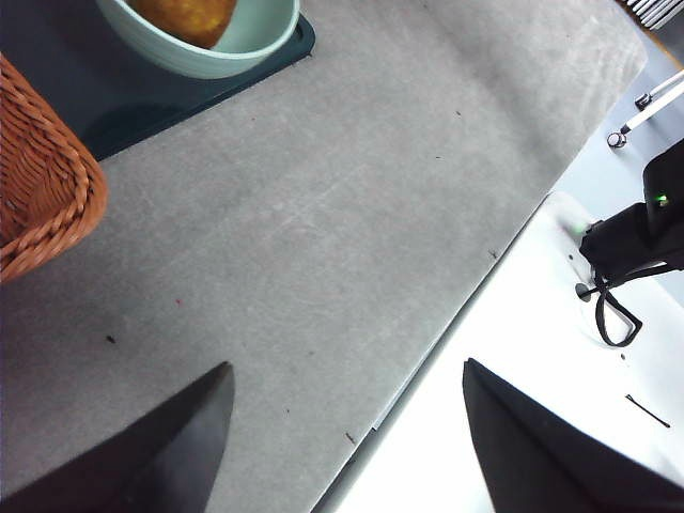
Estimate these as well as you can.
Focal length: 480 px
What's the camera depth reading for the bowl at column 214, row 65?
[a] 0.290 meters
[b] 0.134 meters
a
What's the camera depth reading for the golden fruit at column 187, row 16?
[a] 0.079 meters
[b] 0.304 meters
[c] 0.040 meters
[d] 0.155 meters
b
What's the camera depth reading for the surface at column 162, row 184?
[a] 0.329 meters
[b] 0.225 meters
a
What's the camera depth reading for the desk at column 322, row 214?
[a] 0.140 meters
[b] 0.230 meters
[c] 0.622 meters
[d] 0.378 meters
d
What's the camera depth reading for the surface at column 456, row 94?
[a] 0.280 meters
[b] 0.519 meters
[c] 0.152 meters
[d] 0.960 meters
b
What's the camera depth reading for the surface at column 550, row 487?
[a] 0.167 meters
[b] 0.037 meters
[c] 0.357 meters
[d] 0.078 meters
d
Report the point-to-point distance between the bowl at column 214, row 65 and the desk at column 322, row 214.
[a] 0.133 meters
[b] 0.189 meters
a
